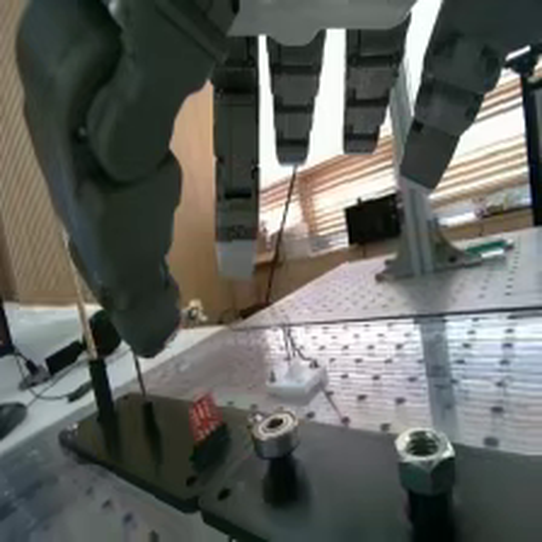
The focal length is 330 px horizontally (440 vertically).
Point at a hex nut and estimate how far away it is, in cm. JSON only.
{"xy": [427, 456], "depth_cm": 11.9}
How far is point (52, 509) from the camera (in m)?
0.196
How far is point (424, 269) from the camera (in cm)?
48.4
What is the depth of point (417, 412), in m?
0.184
